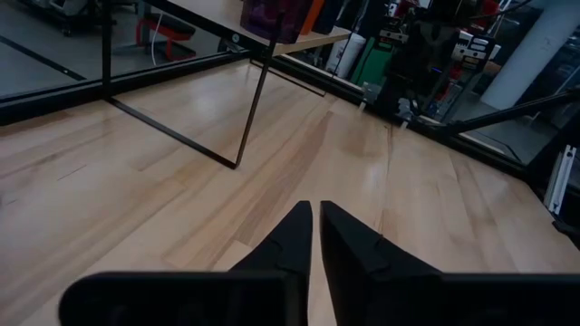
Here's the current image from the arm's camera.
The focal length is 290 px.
* **sideways move to the purple tumbler (cm; positive means right):** -5
* **Aim at the purple tumbler image vertical direction:** up
